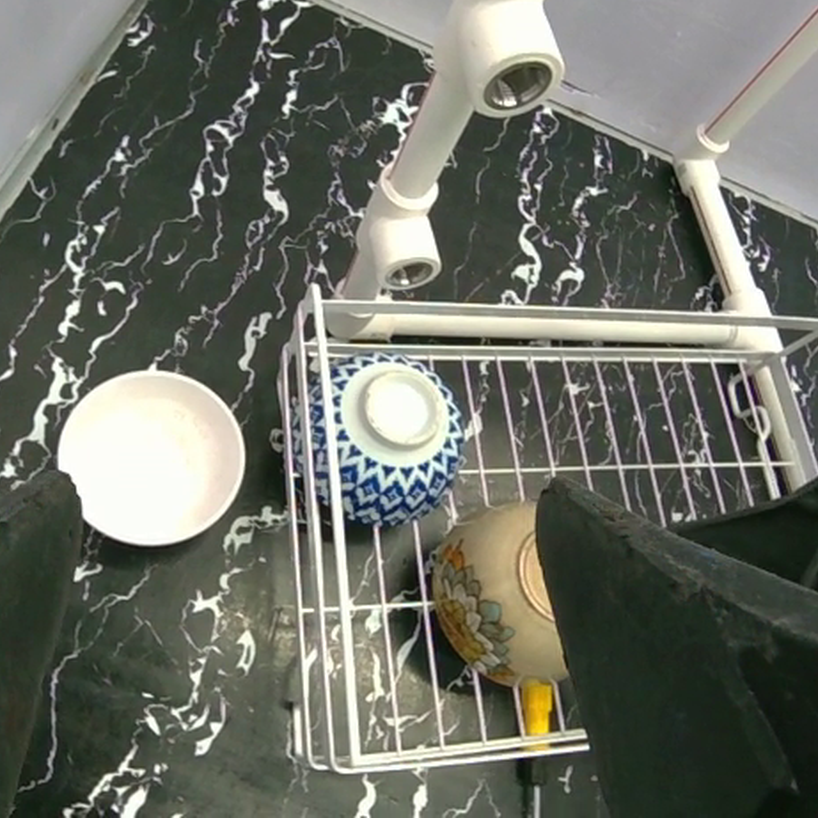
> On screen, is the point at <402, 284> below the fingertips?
No.
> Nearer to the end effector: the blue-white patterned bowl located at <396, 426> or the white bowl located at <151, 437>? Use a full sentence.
Looking at the white bowl located at <151, 437> and the blue-white patterned bowl located at <396, 426>, the one closer to the robot's fingers is the blue-white patterned bowl.
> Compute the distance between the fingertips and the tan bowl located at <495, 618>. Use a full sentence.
The gap from the gripper tips to the tan bowl located at <495, 618> is around 12.5 inches.
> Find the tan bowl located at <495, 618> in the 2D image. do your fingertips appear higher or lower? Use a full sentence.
The fingertips are higher in the 2D image.
